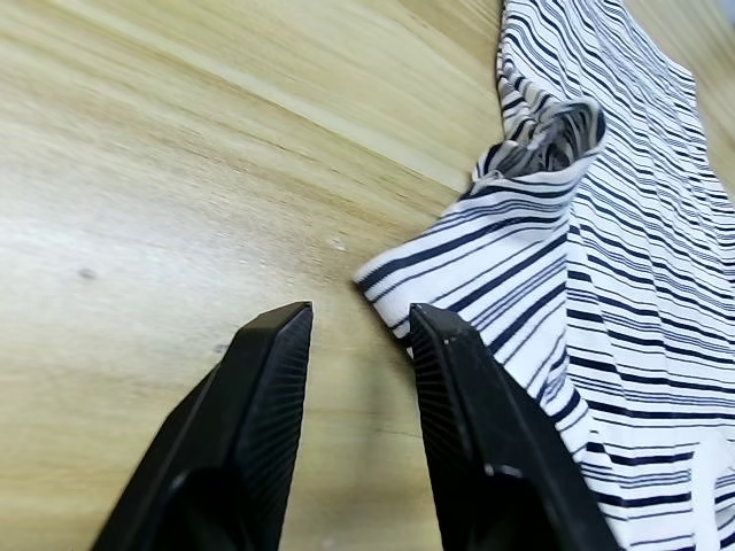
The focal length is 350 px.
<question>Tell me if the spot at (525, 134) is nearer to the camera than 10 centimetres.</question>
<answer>no</answer>
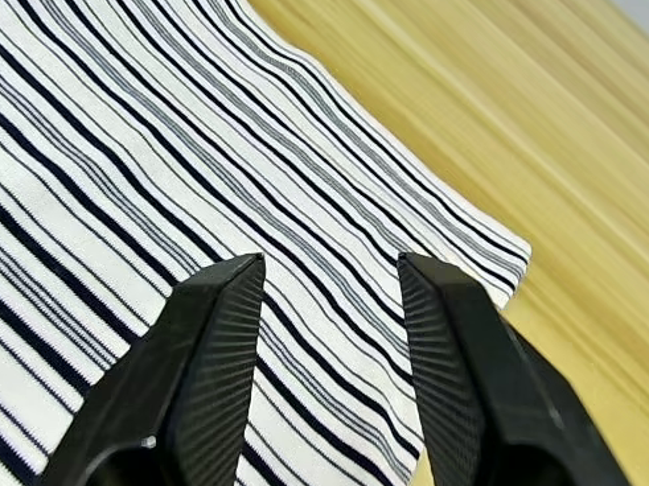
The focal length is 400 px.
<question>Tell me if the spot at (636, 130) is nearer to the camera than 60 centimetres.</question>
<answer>yes</answer>
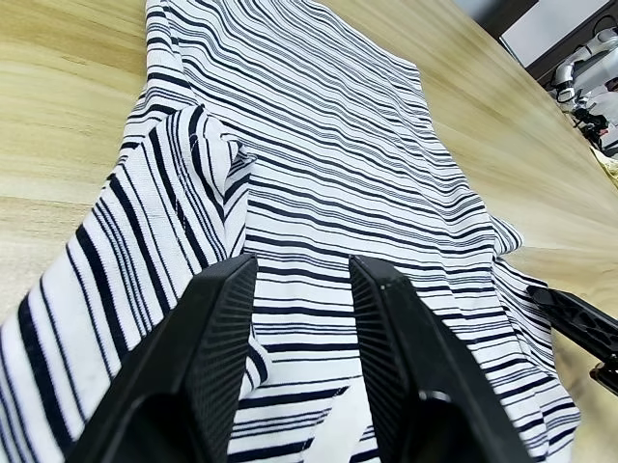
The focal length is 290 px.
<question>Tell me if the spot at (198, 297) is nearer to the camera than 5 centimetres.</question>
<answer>no</answer>
